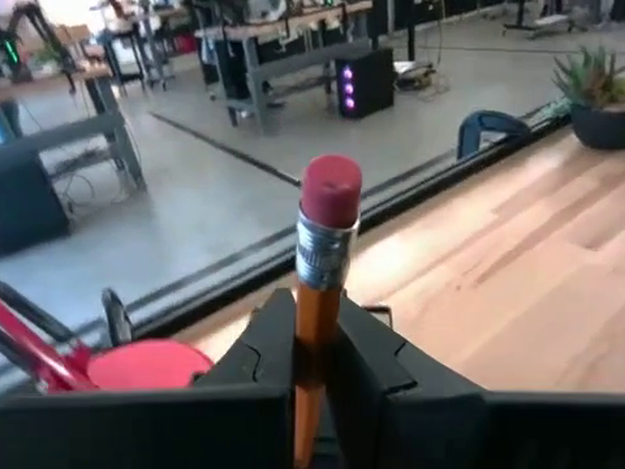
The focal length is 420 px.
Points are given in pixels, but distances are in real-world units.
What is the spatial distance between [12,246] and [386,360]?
9.927ft

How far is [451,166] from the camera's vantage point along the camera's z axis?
1.893 feet

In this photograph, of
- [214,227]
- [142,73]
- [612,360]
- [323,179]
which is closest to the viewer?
[323,179]

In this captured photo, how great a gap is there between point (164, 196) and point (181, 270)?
968mm

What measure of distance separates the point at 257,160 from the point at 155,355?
2.91 meters

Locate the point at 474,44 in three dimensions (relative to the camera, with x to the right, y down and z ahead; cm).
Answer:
(191.3, -225.0, 515.6)

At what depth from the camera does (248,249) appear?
2.13m

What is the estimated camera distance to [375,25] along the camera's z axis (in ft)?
12.43

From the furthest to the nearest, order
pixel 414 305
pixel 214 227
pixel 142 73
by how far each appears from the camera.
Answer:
1. pixel 142 73
2. pixel 214 227
3. pixel 414 305

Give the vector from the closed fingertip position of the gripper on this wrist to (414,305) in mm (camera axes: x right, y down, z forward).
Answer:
(88, 43, 269)

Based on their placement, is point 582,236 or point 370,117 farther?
point 370,117

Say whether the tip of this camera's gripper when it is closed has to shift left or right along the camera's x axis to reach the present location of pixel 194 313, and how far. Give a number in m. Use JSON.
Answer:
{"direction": "left", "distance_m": 0.113}

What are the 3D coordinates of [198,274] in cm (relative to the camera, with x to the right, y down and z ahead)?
(-55.3, 19.2, 200.2)

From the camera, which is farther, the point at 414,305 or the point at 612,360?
the point at 414,305

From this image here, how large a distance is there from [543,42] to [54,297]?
5345 millimetres

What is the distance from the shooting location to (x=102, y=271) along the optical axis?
2.11 m

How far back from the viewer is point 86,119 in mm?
2707

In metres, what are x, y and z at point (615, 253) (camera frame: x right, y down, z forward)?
(0.280, 0.018, 0.411)

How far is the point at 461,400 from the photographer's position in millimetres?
41

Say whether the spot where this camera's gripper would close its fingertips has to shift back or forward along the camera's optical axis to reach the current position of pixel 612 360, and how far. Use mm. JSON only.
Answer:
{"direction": "forward", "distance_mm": 201}

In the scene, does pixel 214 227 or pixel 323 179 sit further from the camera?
pixel 214 227

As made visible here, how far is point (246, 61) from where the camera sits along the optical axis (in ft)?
10.86

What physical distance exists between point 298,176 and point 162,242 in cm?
99.6

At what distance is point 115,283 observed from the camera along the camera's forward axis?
6.593 feet

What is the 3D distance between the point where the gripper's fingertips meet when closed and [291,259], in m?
0.34

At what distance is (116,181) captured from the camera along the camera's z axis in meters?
3.14

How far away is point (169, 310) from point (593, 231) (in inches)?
16.79
